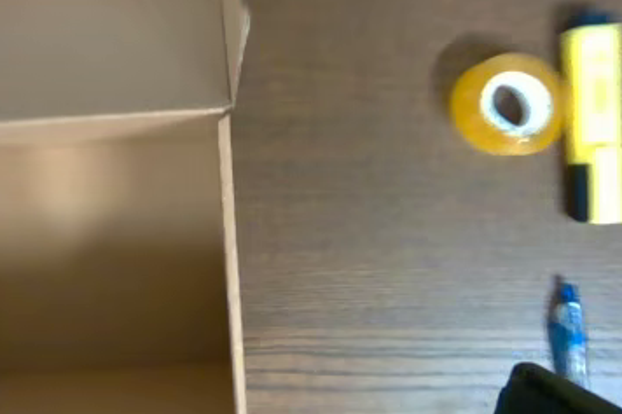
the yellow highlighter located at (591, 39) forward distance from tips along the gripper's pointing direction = 24.0 centimeters
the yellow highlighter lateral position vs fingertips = Right 19.4 centimeters
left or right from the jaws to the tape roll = Right
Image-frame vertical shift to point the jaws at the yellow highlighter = Up
